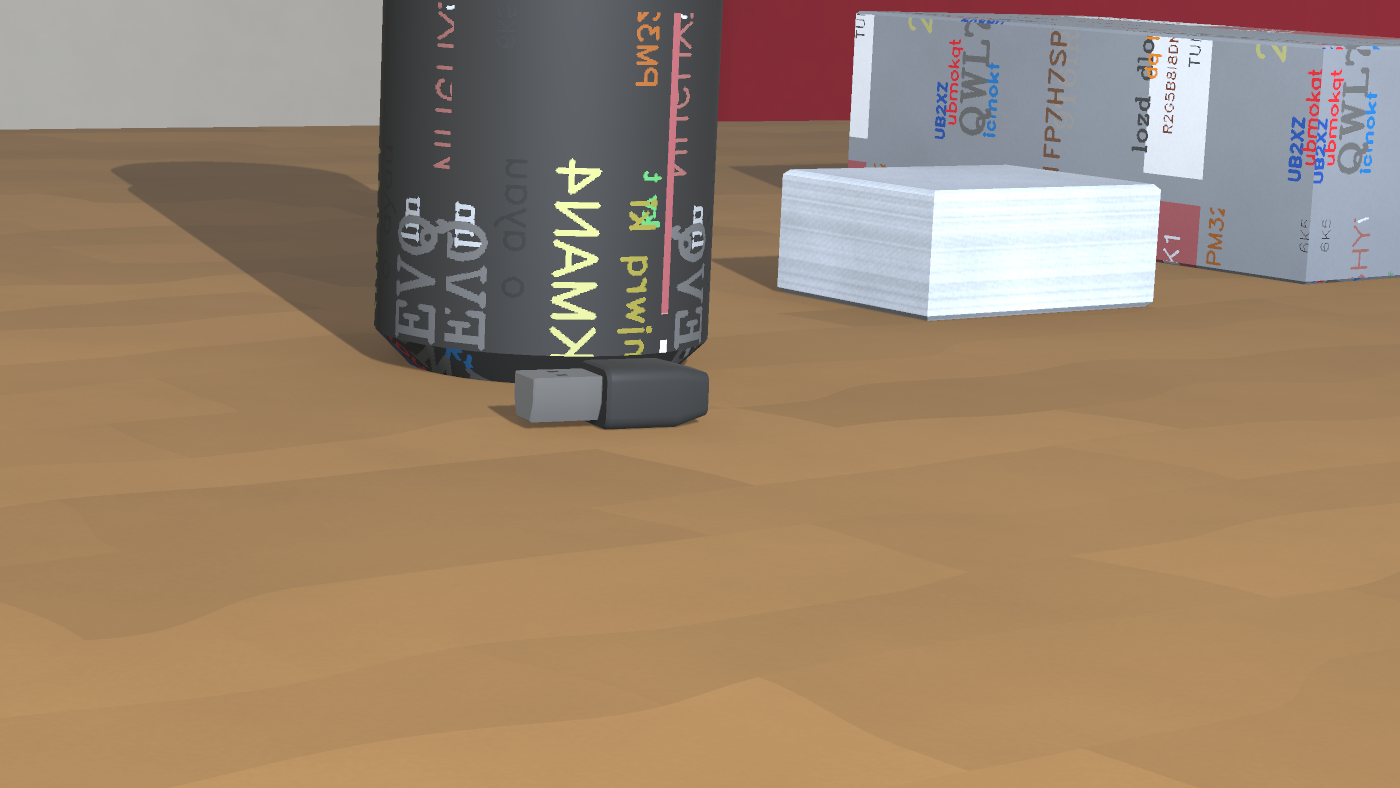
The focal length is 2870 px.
- Not the pixel distance, the real one: how far is the plug located at (x=614, y=393) from the box located at (x=1161, y=111)?
- Somewhere around 316 millimetres.
- From the camera's point of view, is the block located at (x=967, y=240) or the box located at (x=1161, y=111) farther away?
- The box, by depth.
- Quick check: how far is the block located at (x=967, y=240) from the spot at (x=1154, y=366)?
- Looks like 67 millimetres.
- Which is nearer in depth, the plug located at (x=614, y=393) or the spot at (x=46, y=299)?
- The plug located at (x=614, y=393) is closest.
